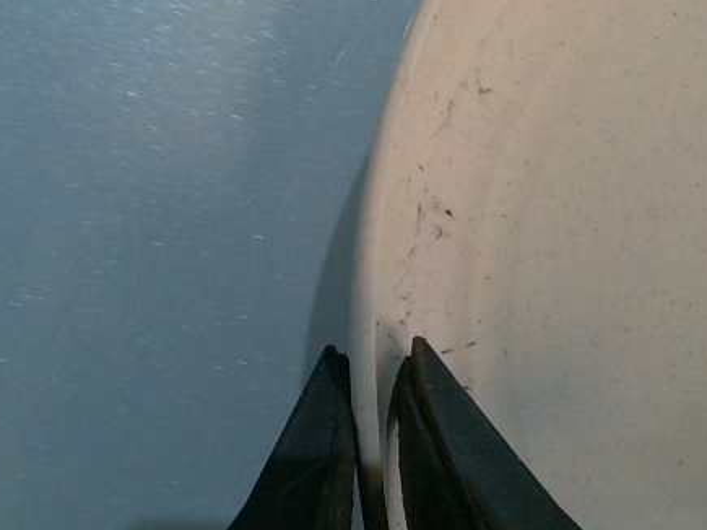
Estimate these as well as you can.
> the depth at the plate located at column 637, row 205?
0.120 m
> From where this photo was taken, how far away is the point at column 98, row 412?
0.109 m
> Tell me how far into the scene the point at column 43, row 495 sits, measured from the camera.
0.107 m
> What is the distance between the camera and the point at column 52, row 360?
0.107 m
> In this picture, how far from the camera is the point at column 494, row 217?
0.114 m
> Distance of the point at column 17, row 59 from the lens?
0.106 m
